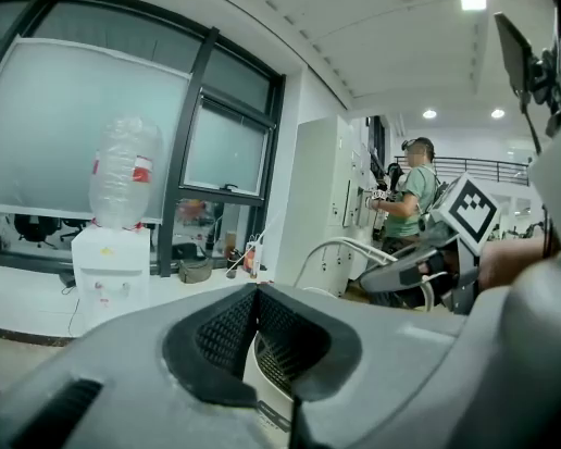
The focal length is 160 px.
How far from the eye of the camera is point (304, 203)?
4.568ft

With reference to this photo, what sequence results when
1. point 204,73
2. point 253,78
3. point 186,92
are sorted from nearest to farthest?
1. point 186,92
2. point 204,73
3. point 253,78

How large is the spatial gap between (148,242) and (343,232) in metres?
1.46

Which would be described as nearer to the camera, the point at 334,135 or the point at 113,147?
the point at 113,147

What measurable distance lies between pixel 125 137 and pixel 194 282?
1071 millimetres

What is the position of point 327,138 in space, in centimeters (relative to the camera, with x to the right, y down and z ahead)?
(40.7, -69.8, 123.8)

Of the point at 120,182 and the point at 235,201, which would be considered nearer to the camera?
the point at 120,182

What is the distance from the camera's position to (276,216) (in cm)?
160.6

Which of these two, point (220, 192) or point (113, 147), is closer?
point (113, 147)

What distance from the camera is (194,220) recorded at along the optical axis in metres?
1.41

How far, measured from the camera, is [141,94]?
2.276 feet

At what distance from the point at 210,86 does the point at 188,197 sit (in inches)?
37.36

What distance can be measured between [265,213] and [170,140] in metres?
1.12

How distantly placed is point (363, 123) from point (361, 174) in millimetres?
2113

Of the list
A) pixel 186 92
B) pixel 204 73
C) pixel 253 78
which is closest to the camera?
pixel 186 92

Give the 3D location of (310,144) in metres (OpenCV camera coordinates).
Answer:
(0.279, -0.705, 1.349)

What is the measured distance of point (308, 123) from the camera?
1361 mm

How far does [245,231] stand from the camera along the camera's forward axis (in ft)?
6.11

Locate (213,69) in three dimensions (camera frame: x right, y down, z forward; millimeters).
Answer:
(-583, -1445, 1048)

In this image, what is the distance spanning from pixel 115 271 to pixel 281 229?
1.30m

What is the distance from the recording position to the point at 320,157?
1.29 metres

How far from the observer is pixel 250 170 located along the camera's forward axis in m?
1.56

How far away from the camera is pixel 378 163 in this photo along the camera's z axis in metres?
4.83
